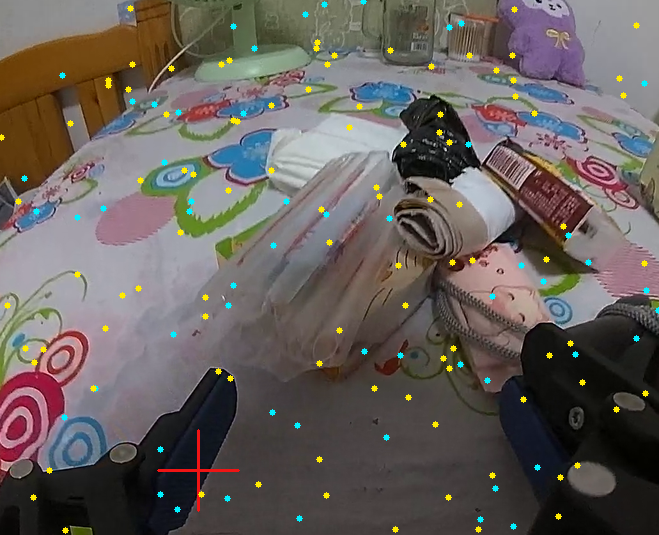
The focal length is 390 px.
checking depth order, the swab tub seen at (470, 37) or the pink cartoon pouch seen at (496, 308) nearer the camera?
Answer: pink cartoon pouch
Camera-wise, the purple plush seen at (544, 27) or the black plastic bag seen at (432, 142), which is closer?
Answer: black plastic bag
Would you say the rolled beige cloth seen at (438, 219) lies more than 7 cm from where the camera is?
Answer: yes
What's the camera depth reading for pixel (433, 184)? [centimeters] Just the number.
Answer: 15
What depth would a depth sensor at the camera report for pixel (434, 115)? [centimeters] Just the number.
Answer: 22
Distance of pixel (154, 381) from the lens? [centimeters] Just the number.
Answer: 13
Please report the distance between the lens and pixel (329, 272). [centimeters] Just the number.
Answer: 12
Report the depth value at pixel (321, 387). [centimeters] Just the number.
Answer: 13
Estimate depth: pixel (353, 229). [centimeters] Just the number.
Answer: 13
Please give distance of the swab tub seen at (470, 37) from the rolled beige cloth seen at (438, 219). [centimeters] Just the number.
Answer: 54
